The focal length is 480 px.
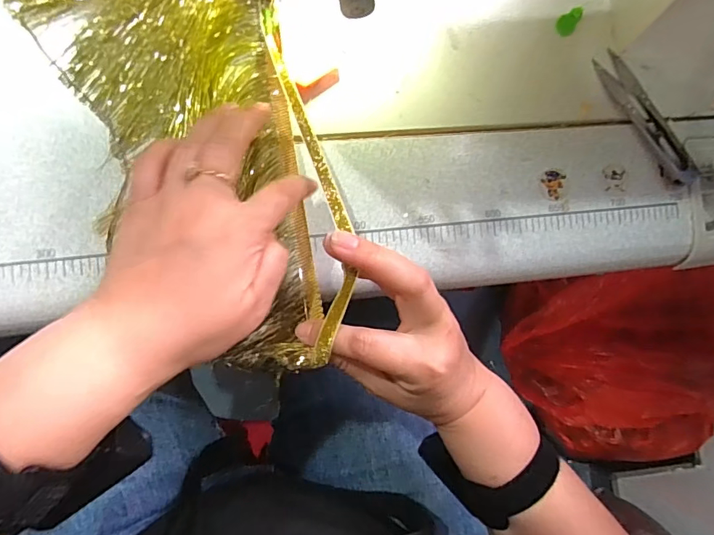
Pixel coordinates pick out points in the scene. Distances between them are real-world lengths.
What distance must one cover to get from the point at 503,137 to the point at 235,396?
0.86 m

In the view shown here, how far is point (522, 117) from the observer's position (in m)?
0.36

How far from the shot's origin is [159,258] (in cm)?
23.7

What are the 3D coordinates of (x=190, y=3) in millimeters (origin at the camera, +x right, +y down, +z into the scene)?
(-112, -178, 319)

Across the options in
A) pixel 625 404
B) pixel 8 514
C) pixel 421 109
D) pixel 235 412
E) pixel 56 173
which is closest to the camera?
pixel 8 514

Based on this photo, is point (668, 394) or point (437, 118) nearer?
point (437, 118)

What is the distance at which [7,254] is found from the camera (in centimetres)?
29.8

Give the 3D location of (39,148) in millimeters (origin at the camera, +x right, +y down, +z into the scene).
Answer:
(-205, -77, 305)

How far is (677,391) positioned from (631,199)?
68.1cm

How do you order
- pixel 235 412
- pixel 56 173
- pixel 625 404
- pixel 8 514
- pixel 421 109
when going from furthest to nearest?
1. pixel 235 412
2. pixel 625 404
3. pixel 421 109
4. pixel 56 173
5. pixel 8 514

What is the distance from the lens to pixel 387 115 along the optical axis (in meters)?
0.34

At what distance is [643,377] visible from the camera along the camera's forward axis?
0.82 m

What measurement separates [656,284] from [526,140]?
2.213ft

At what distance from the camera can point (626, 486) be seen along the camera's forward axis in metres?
1.15

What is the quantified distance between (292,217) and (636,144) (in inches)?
10.60

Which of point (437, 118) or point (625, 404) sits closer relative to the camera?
point (437, 118)

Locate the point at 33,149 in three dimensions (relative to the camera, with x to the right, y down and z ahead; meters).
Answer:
(-0.209, -0.076, 0.304)

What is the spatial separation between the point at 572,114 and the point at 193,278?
30.4 cm

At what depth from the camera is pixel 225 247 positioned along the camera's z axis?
9.41 inches

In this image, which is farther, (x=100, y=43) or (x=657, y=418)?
(x=657, y=418)

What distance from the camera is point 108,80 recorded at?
31.0cm

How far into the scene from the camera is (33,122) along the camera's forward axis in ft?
1.00

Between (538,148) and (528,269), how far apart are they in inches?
3.61
